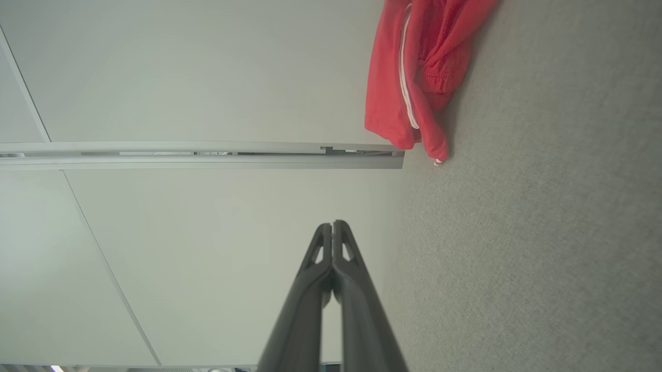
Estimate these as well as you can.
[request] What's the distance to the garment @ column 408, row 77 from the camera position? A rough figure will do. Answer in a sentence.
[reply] From the viewpoint of this photo, the garment @ column 408, row 77 is 0.25 m away.
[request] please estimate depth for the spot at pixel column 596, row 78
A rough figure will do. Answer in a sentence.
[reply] The camera is separated from the spot at pixel column 596, row 78 by 0.13 m.
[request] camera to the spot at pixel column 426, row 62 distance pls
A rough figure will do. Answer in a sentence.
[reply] The depth of the spot at pixel column 426, row 62 is 0.24 m.
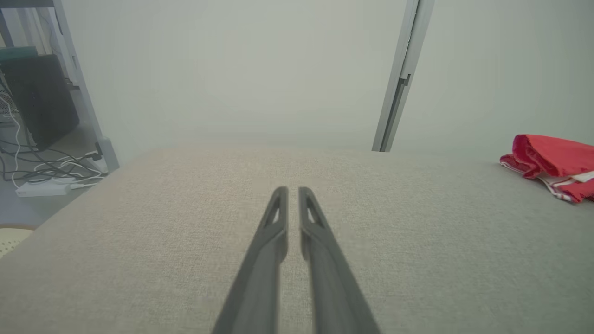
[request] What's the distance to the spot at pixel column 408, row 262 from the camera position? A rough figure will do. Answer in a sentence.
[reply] From the viewpoint of this photo, the spot at pixel column 408, row 262 is 0.23 m away.
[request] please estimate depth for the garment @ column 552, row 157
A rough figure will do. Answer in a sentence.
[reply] The camera is separated from the garment @ column 552, row 157 by 0.38 m.
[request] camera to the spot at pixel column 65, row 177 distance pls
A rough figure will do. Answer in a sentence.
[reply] The depth of the spot at pixel column 65, row 177 is 1.00 m.
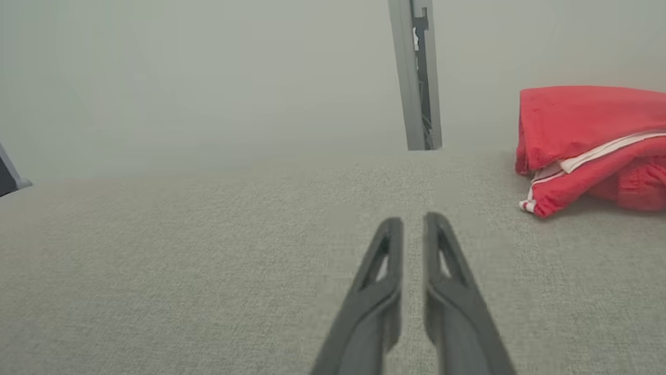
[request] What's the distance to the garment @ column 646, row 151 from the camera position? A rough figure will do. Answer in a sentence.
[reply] From the viewpoint of this photo, the garment @ column 646, row 151 is 0.26 m away.
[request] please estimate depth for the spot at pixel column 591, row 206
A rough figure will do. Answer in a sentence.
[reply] The camera is separated from the spot at pixel column 591, row 206 by 0.30 m.
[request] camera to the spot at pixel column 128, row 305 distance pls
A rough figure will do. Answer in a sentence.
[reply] The depth of the spot at pixel column 128, row 305 is 0.33 m.
